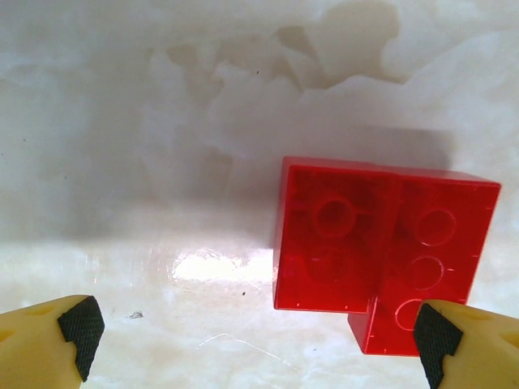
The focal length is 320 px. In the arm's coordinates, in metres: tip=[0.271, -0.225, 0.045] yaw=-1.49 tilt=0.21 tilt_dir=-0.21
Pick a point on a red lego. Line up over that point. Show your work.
Red lego: at (381, 251)
Spot straight below the gripper: (251, 263)
Gap right in the picture ≈ 0.040 m
Gap up in the picture ≈ 0.015 m
Picture right, in the arm's axes = (cos(yaw), sin(yaw)) = (cos(-1.49), sin(-1.49)) = (0.081, -0.997)
Picture up, in the arm's axes = (-sin(yaw), cos(yaw)) = (0.997, 0.081)
Move = gap right * picture right + gap up * picture up = 0.040 * (0.081, -0.997) + 0.015 * (0.997, 0.081) = (0.018, -0.039) m
New position = tip + move = (0.271, -0.225) + (0.018, -0.039) = (0.289, -0.264) m
Length of the move = sqrt(0.018^2 + (-0.039)^2) = 0.043 m
Lined up already (within 0.02 m)? 0.043 >= 0.02, so no
